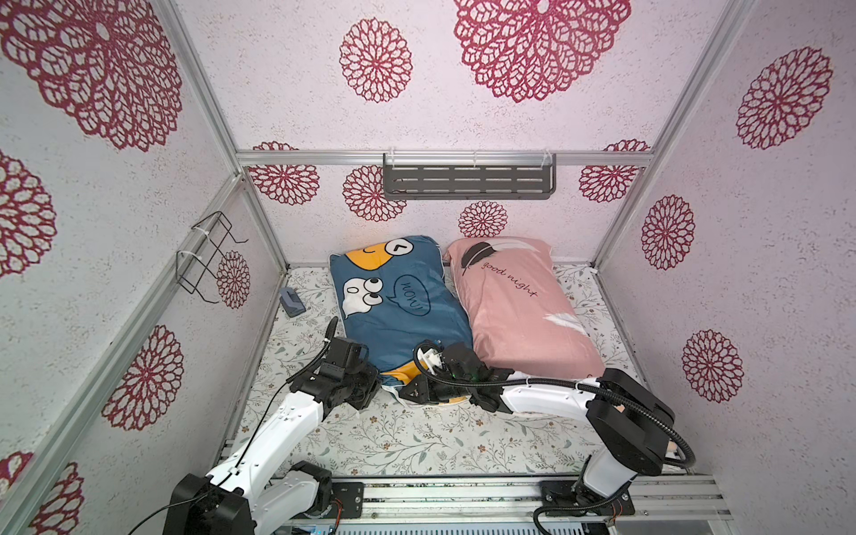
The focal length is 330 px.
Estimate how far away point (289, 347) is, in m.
1.02
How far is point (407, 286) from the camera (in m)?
1.06
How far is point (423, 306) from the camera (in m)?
1.02
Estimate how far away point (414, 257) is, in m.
1.13
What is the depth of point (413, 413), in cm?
88.6
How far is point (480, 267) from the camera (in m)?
1.05
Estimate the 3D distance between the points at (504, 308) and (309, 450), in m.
0.63
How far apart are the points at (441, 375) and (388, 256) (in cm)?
52.3
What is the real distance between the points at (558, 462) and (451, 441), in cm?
26.4
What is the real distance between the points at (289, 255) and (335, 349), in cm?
73.4
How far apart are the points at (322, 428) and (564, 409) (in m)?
0.61
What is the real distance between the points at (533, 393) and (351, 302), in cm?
64.4
